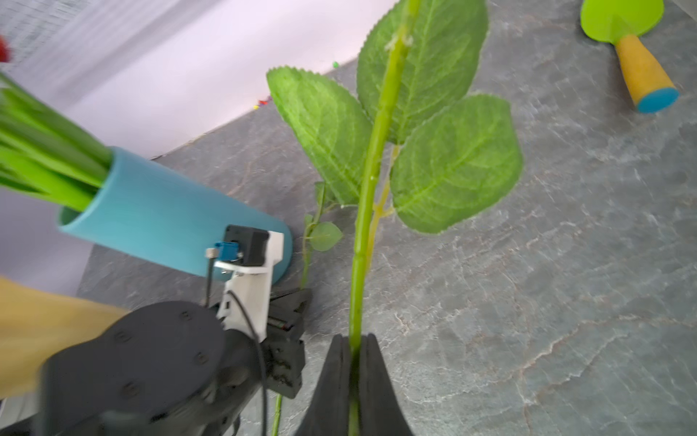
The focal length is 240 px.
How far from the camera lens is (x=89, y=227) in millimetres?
181

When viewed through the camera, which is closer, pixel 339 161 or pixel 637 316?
pixel 339 161

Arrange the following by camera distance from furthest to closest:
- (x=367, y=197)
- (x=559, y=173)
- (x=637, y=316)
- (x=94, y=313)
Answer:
(x=94, y=313)
(x=559, y=173)
(x=637, y=316)
(x=367, y=197)

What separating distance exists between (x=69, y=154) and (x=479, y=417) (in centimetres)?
37.0

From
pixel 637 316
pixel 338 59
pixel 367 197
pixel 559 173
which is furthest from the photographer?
pixel 338 59

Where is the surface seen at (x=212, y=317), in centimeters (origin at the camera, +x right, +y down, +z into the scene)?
(-7.9, 5.6, 14.0)

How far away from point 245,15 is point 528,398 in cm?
58.8

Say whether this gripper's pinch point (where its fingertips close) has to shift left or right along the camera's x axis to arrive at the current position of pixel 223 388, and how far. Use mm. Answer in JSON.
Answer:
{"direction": "left", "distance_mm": 73}

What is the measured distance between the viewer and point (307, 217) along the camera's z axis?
0.346 meters

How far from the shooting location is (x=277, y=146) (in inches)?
17.86

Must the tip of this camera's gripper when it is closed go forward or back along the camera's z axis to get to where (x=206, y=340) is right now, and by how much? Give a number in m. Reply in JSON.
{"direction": "forward", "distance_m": 0.035}

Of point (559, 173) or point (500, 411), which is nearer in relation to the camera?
point (500, 411)

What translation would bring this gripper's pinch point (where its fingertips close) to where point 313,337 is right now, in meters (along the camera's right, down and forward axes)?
(-0.045, 0.093, 0.205)

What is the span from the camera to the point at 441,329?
9.95 inches

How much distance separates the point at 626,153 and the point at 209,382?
395mm

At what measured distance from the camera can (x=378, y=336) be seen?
27.3 centimetres

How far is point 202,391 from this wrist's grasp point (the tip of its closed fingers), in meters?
0.079

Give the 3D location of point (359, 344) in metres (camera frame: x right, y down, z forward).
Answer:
(0.003, 0.043, 0.086)

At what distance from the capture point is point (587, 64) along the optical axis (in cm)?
29.2

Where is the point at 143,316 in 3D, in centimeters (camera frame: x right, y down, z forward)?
(-10.7, 5.0, 12.6)

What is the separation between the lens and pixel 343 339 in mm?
89

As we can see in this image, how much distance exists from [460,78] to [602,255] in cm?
25.9

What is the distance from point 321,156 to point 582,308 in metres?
0.274

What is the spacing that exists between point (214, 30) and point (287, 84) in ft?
1.530

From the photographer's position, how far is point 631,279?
213mm

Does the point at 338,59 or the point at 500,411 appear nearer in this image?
the point at 500,411

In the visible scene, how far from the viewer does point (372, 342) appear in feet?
0.291
